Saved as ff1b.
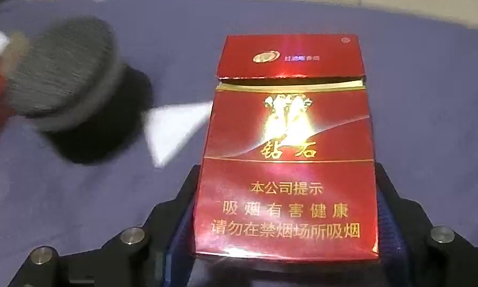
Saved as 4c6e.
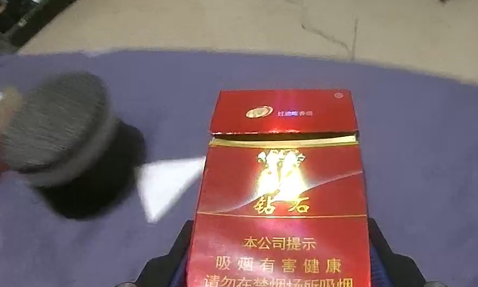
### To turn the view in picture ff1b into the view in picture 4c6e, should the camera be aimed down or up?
up

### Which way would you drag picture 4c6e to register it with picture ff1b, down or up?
up

